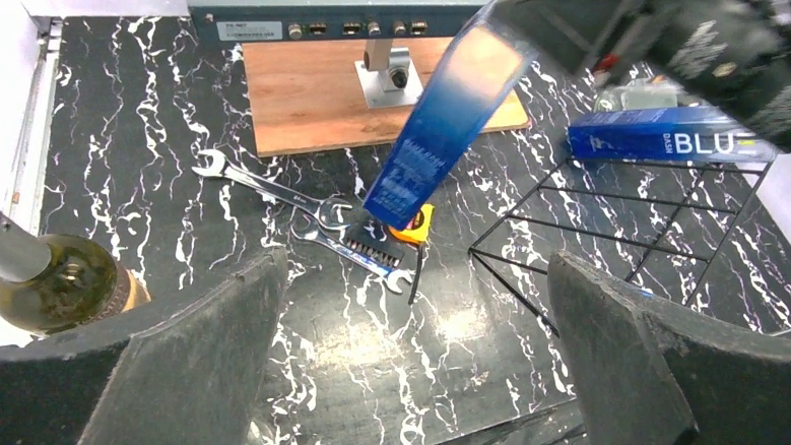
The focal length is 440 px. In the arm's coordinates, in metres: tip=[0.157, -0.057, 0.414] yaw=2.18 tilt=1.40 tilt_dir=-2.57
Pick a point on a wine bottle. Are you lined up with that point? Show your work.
Wine bottle: pixel (67, 287)
Where the gripper would land if lowered straight down: (338, 395)
Error right in the picture ≈ -0.208 m
Error up in the picture ≈ 0.045 m
Picture right, in the arm's axes = (cos(yaw), sin(yaw)) = (cos(2.18), sin(2.18)) = (-0.572, 0.820)
Picture up, in the arm's axes = (-sin(yaw), cos(yaw)) = (-0.820, -0.572)
Move = error right · picture right + error up · picture up = -0.208 · (-0.572, 0.820) + 0.045 · (-0.820, -0.572) = (0.082, -0.196) m
Target = tip + move = (0.157, -0.057) + (0.082, -0.196) = (0.239, -0.253) m
Length of the move = √(0.082² + (-0.196)²) = 0.212 m
Lined up (within 0.02 m)? 0.212 ≥ 0.02, so no
